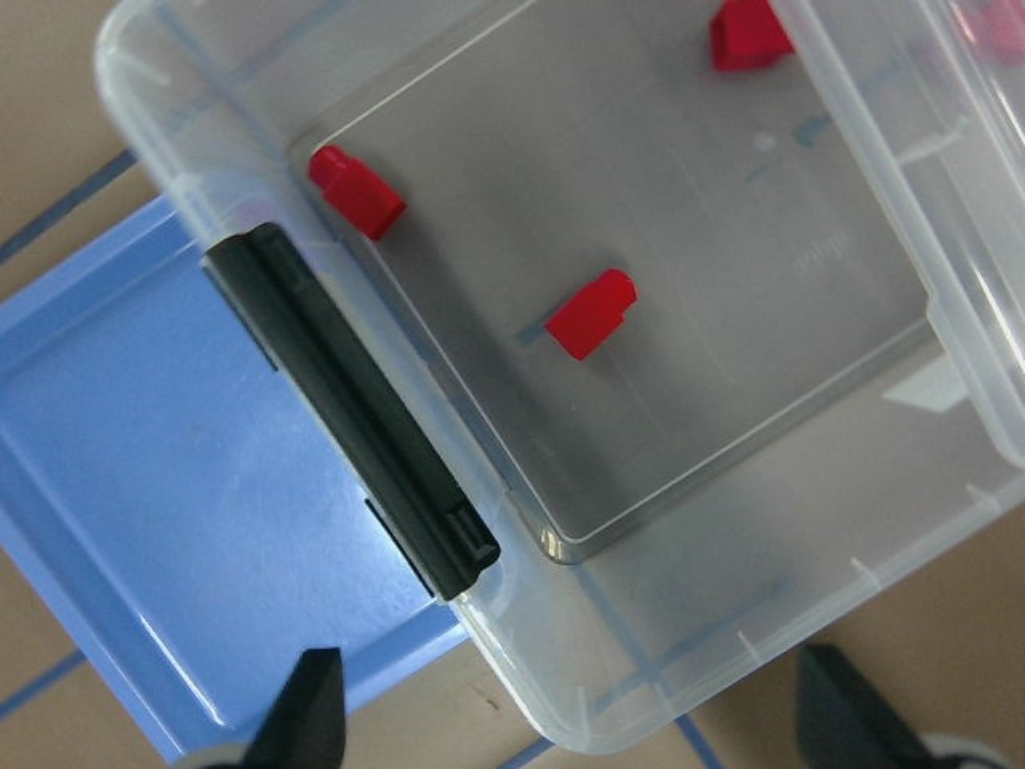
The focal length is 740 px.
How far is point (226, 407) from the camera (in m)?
0.487
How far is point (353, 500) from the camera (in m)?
0.496
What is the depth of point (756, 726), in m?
0.518
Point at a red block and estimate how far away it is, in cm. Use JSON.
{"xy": [585, 321], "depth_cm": 45.3}
